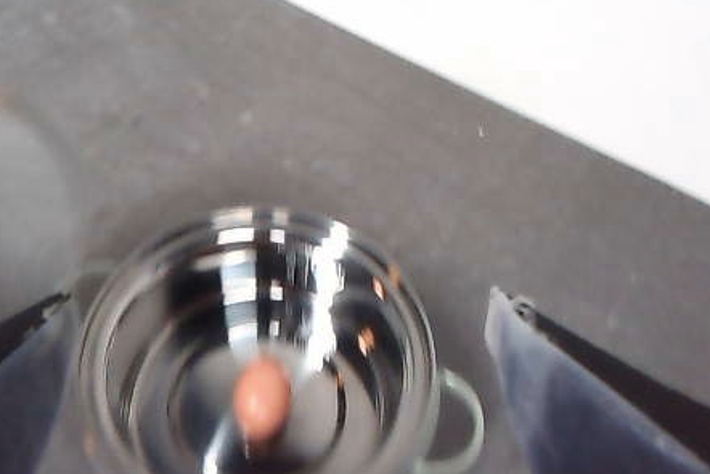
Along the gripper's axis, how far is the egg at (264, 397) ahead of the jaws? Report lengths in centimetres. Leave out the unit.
29.4
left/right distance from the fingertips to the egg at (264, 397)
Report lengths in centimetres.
2.2 left
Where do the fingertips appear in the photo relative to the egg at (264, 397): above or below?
above
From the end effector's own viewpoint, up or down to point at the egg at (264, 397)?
down
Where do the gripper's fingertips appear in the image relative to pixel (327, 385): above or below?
above
